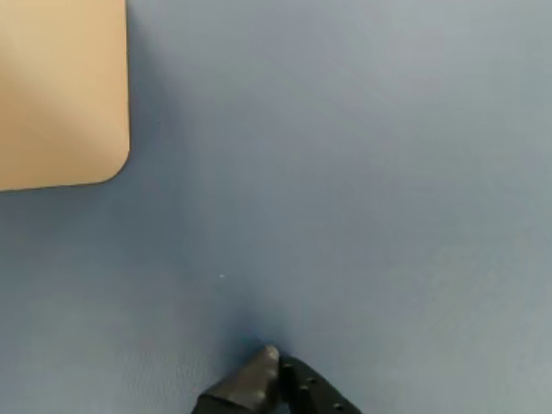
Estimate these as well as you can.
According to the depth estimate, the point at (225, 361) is 146 millimetres from the camera.
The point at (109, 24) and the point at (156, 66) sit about 19 millimetres from each other.
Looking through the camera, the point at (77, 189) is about 158 millimetres away.
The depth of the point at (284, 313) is 149 millimetres.
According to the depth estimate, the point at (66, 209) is 158 millimetres from the camera.
